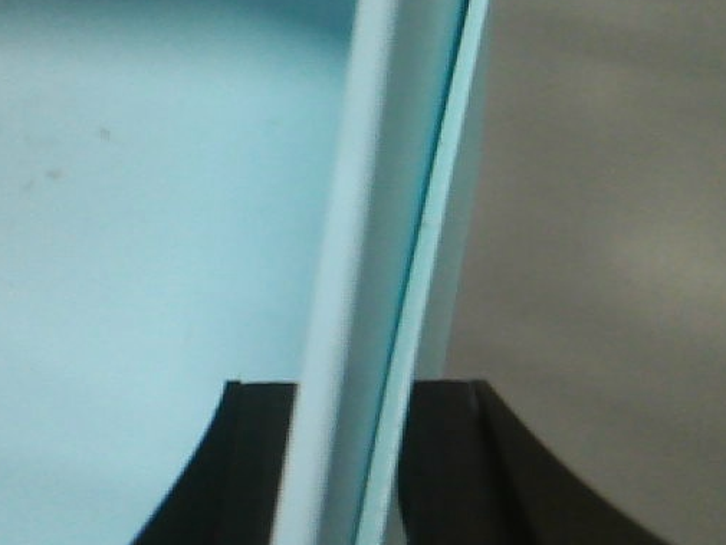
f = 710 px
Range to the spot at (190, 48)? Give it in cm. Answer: 20.0cm
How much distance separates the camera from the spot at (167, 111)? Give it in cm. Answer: 20.4cm
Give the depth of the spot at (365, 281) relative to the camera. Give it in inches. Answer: 3.4in
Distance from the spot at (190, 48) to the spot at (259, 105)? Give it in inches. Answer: 1.0in
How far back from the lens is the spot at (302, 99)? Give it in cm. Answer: 20.1cm
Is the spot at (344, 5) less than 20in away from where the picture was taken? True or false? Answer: true
